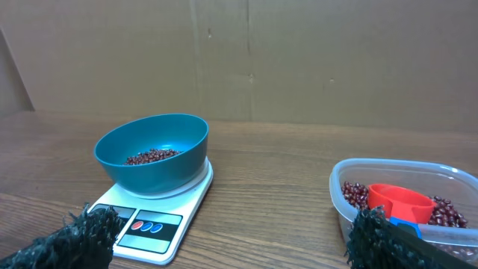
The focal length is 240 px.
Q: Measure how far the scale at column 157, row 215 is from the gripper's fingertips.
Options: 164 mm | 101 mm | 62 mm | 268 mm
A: 268 mm
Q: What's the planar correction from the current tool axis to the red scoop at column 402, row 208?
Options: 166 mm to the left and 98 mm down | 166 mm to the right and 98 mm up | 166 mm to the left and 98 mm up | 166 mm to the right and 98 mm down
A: 166 mm to the right and 98 mm down
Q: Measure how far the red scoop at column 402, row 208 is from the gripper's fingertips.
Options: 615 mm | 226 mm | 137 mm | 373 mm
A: 226 mm
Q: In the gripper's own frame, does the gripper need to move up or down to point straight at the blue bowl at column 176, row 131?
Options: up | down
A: down
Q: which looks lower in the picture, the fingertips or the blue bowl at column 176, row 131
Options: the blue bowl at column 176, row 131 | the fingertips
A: the fingertips
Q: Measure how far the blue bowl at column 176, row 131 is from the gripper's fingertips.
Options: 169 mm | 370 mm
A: 370 mm
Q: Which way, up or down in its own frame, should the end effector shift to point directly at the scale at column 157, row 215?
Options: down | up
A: down
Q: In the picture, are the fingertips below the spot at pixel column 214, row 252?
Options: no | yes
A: no
